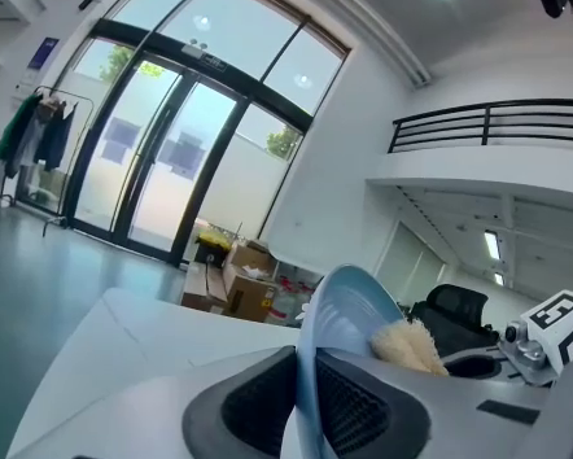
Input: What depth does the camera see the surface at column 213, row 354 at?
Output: roughly 0.33 m
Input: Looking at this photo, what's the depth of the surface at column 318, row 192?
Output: roughly 2.77 m
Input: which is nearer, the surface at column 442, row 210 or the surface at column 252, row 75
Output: the surface at column 252, row 75
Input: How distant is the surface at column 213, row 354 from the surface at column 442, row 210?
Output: roughly 4.14 m
